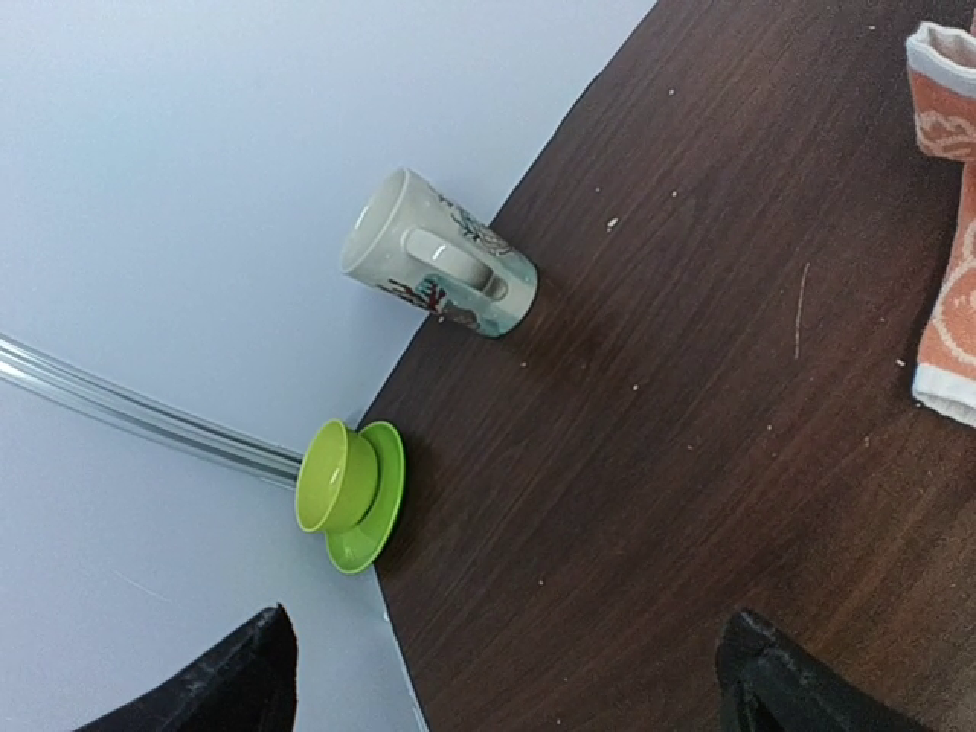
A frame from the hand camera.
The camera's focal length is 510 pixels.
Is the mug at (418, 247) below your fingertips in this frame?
No.
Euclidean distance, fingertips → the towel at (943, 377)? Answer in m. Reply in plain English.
From the fingertips, the distance to the towel at (943, 377) comes to 0.191 m.
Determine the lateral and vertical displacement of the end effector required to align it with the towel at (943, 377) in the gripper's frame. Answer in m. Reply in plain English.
The sideways and vertical offset from the gripper's axis to the towel at (943, 377) is 0.173 m to the right and 0.026 m up.
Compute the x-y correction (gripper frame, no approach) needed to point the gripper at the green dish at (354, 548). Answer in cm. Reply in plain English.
The alignment correction needed for the green dish at (354, 548) in the tool frame is 14.2 cm to the left and 24.3 cm down.
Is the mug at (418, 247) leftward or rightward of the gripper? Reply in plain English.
With the gripper as reference, the mug at (418, 247) sits to the left.
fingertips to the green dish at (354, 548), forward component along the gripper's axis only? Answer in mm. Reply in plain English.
Measured along the approach axis, the fingertips are short of the green dish at (354, 548) by 283 mm.
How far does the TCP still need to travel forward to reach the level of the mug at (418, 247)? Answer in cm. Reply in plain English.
Only counting the approach direction, the mug at (418, 247) is forward of the fingertip plane by 25.5 cm.
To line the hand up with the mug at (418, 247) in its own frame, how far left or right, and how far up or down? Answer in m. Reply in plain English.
To line the gripper up with the mug at (418, 247) in its own frame, it should move 0.055 m to the left and 0.035 m up.
